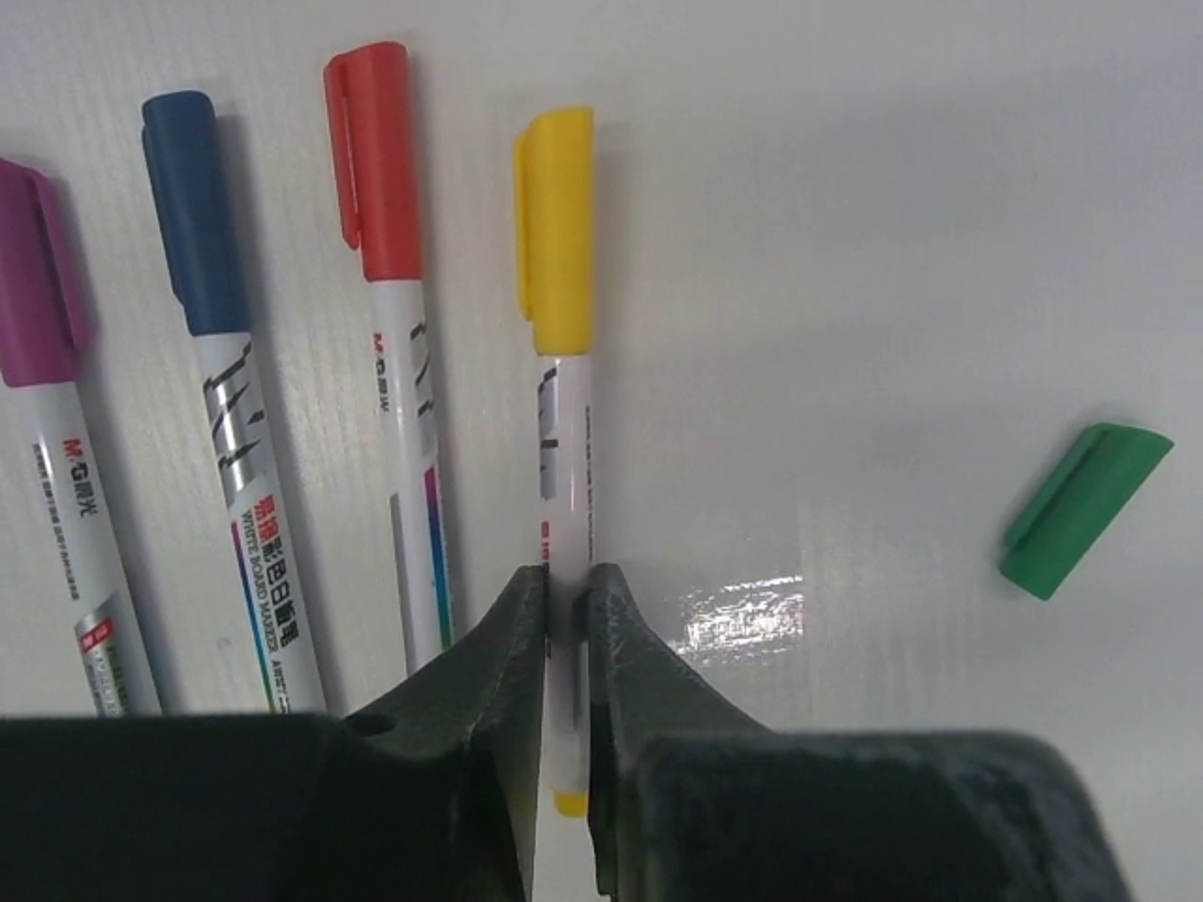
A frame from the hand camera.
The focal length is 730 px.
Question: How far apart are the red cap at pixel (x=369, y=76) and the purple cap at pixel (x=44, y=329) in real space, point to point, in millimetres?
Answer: 75 mm

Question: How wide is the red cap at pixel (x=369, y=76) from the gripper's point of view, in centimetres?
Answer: 1.4 cm

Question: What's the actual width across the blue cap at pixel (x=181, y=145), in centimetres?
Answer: 1.3 cm

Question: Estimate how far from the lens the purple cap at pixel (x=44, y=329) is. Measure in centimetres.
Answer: 13.2 cm

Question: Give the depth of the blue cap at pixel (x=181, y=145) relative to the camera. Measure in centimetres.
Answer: 12.7 cm

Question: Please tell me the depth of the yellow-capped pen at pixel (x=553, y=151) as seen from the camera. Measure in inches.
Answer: 5.0 in

